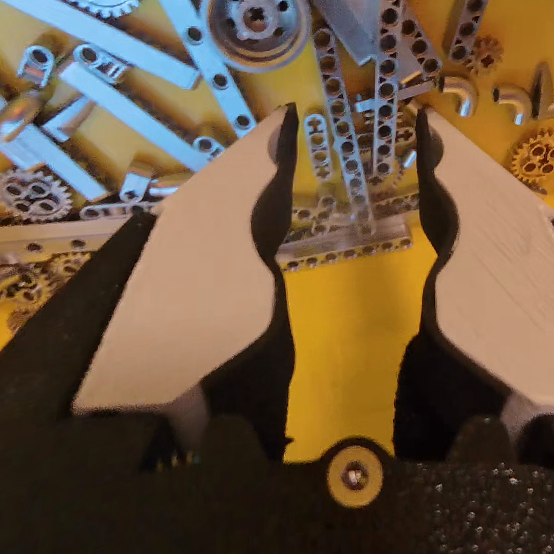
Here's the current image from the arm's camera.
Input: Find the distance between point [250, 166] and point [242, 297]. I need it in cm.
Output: approx. 4cm
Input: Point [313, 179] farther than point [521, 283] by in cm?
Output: approx. 12cm
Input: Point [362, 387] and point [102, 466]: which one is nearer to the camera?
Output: point [102, 466]
